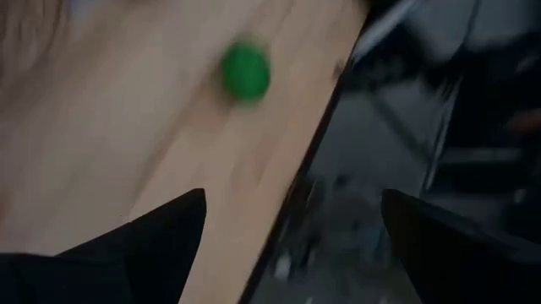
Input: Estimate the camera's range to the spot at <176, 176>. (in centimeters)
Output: 35.7 centimeters
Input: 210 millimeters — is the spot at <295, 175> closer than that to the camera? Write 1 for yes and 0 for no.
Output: 0
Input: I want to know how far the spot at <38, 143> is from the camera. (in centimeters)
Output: 27.8 centimeters
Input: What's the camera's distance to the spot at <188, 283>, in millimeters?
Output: 364 millimeters
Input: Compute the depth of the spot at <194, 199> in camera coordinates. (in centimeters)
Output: 9.3 centimeters
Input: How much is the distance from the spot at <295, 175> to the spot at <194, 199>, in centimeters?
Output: 38.4 centimeters
